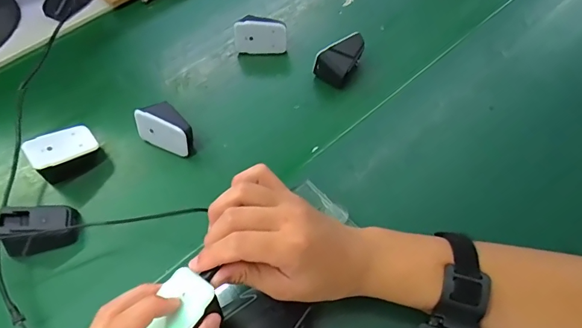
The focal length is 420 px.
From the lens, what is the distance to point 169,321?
294 mm

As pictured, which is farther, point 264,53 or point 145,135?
point 264,53

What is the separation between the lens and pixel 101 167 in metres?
0.491

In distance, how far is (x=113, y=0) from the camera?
627 millimetres

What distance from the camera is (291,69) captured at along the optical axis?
1.834ft

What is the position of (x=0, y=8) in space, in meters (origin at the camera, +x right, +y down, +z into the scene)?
(-0.422, -0.226, 0.612)

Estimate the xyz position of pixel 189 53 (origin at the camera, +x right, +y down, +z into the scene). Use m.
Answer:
(-0.141, -0.153, 0.584)

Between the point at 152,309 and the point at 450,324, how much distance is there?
0.752 ft

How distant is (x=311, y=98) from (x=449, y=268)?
266mm

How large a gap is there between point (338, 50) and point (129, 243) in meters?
0.323

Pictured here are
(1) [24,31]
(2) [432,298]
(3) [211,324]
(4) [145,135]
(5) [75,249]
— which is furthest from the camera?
(1) [24,31]

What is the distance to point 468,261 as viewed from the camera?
0.343 meters

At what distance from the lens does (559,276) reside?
329mm

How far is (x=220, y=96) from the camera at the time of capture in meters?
0.536

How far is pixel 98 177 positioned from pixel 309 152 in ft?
0.802

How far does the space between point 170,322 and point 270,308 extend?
0.088 metres

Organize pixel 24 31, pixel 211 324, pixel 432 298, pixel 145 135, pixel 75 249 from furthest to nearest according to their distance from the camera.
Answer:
pixel 24 31 → pixel 145 135 → pixel 75 249 → pixel 432 298 → pixel 211 324

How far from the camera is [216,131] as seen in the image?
504 millimetres

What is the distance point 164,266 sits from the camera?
17.23 inches

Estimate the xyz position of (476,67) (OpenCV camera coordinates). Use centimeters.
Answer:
(23.7, -12.3, 53.9)

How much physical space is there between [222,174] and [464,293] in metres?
0.271

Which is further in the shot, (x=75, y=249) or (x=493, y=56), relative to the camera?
(x=493, y=56)
